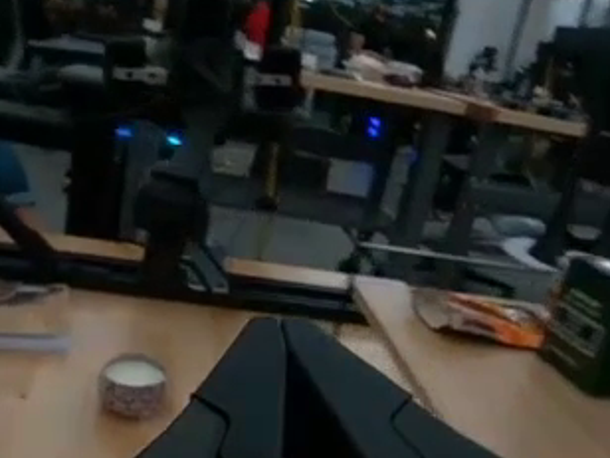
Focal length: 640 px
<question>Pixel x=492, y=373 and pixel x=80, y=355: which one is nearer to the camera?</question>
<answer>pixel x=492, y=373</answer>
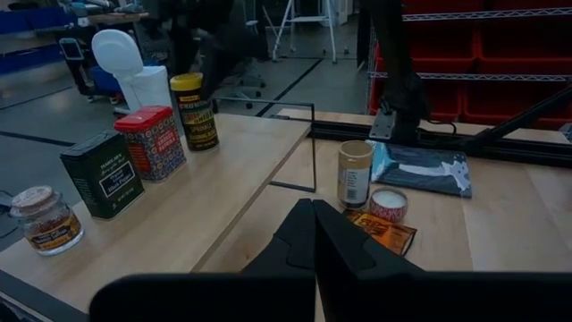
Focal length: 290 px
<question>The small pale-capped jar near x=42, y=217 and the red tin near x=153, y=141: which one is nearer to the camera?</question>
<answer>the small pale-capped jar</answer>
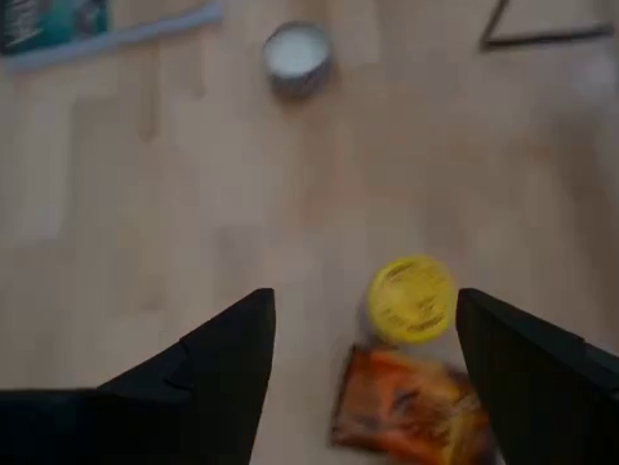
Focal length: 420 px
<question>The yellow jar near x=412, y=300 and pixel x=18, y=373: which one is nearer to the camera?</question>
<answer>the yellow jar near x=412, y=300</answer>
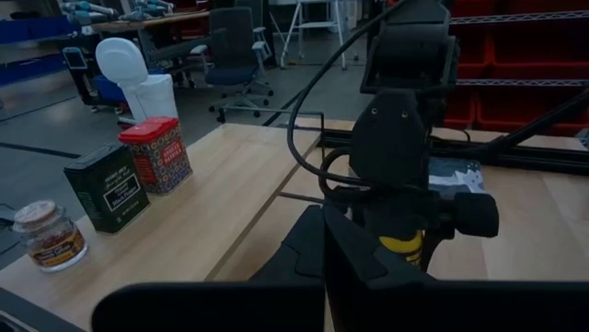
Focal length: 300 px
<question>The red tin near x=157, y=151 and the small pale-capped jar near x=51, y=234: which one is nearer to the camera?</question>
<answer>the small pale-capped jar</answer>
